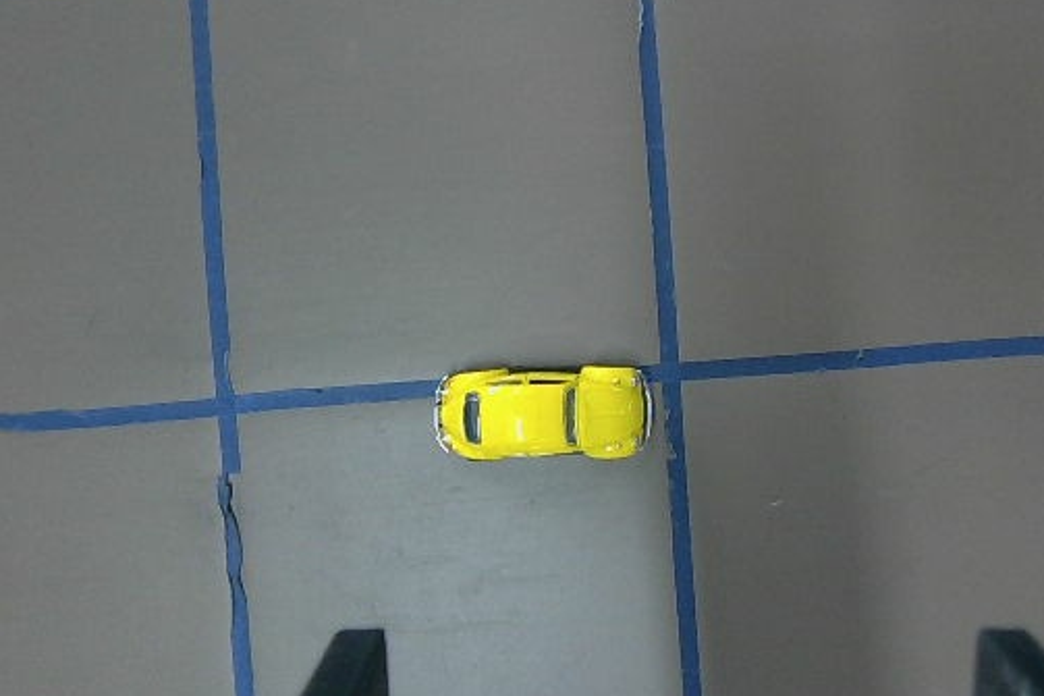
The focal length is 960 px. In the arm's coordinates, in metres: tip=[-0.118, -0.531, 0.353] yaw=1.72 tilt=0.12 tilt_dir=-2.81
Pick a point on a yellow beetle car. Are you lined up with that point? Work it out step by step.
Yellow beetle car: pixel (495, 412)
Where the gripper would land: (638, 424)
Error right in the image ≈ -0.071 m
Error up in the image ≈ 0.009 m
Image right, in the arm's axes = (cos(yaw), sin(yaw)) = (cos(1.72), sin(1.72)) = (-0.149, 0.989)
Image up, in the arm's axes = (-sin(yaw), cos(yaw)) = (-0.989, -0.149)
Move = error right × image right + error up × image up = -0.071 × (-0.149, 0.989) + 0.009 × (-0.989, -0.149) = (0.002, -0.072) m
Target = tip + move = (-0.118, -0.531) + (0.002, -0.072) = (-0.116, -0.603) m
Distance to move = √(0.002² + (-0.072)²) = 0.072 m
Lined up (within 0.02 m)? 0.072 ≥ 0.02, so no
